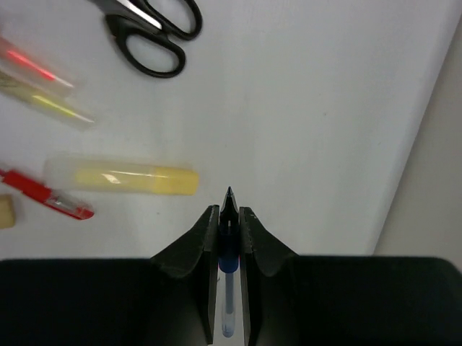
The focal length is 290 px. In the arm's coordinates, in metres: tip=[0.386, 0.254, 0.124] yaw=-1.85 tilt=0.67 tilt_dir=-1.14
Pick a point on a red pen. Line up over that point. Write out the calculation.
Red pen: at (76, 209)
Spot straight below the gripper: (159, 146)
Gap right in the picture ≈ -0.074 m
Gap up in the picture ≈ -0.037 m
Picture right, in the arm's axes = (cos(yaw), sin(yaw)) = (cos(-1.85), sin(-1.85)) = (-0.276, -0.961)
Picture up, in the arm's axes = (-sin(yaw), cos(yaw)) = (0.961, -0.276)
Move = gap right × picture right + gap up × picture up = -0.074 × (-0.276, -0.961) + (-0.037) × (0.961, -0.276) = (-0.015, 0.081) m
Target = tip + move = (0.386, 0.254) + (-0.015, 0.081) = (0.371, 0.335) m
Length of the move = √((-0.015)² + 0.081²) = 0.082 m
Lined up to begin with (within 0.02 m)? 0.082 ≥ 0.02, so no
